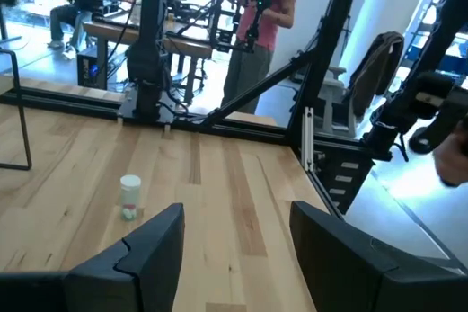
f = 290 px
Question: do i go right to grab the white cap at column 130, row 181?
Answer: No.

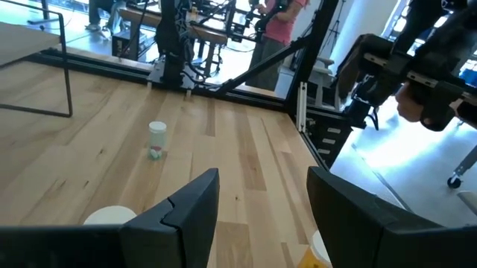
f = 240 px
Question: do i go right to grab the white cap at column 158, row 127?
Answer: No.

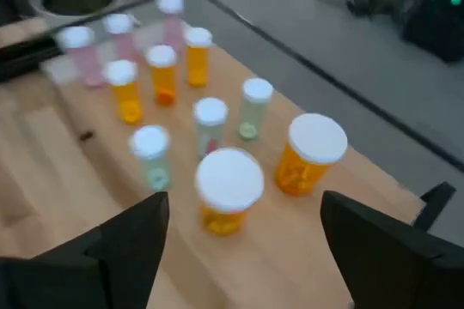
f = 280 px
Question: do i go right to grab the wide white cap at column 149, row 142?
Answer: No.

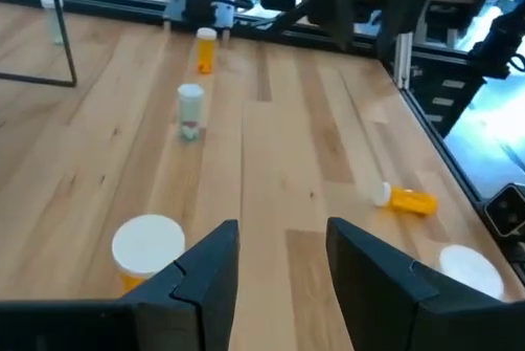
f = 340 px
Question: do i go right to grab the small orange bottle at column 397, row 198?
Answer: Yes.

